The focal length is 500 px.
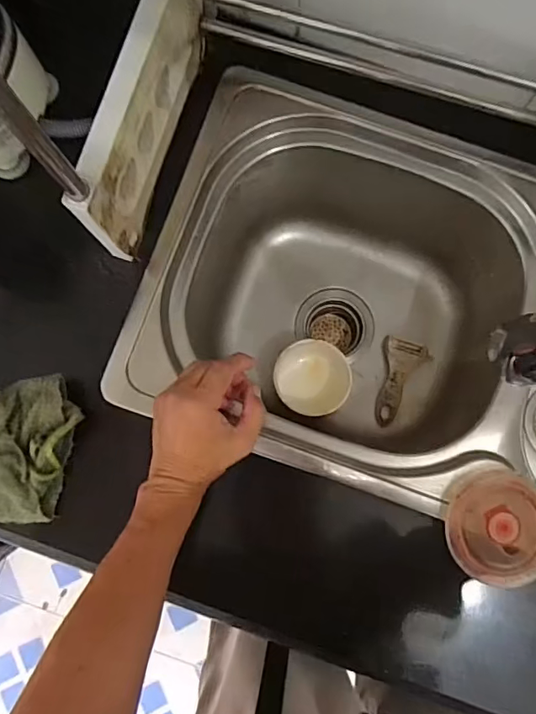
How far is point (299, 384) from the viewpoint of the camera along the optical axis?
621mm

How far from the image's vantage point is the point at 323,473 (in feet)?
1.55

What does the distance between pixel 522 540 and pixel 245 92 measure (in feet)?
1.72

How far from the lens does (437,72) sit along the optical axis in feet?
1.76

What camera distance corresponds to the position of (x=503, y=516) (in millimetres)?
445

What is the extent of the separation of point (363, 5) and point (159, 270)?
0.35 meters

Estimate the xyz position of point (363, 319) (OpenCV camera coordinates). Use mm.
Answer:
(137, -54, 705)

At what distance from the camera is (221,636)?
63.2cm

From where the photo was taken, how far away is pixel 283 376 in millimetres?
622

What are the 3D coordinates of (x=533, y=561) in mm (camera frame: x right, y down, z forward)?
(242, 186, 441)

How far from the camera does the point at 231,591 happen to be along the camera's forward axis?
35.59 inches

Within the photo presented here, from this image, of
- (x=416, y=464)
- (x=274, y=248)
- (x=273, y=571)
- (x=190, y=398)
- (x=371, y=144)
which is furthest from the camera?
(x=273, y=571)

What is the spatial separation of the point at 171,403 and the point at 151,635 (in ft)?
0.59

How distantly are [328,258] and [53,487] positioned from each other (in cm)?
45.6

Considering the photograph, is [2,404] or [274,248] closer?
[2,404]

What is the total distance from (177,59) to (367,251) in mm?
346

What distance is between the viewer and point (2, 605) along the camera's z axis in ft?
4.13

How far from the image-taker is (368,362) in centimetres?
69.6

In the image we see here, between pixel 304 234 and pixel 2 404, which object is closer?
pixel 2 404

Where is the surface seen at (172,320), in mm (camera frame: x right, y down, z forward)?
(-96, -37, 511)

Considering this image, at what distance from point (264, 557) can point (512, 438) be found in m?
0.57

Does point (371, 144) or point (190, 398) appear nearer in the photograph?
point (190, 398)

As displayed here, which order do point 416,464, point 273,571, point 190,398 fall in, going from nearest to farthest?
point 190,398 < point 416,464 < point 273,571
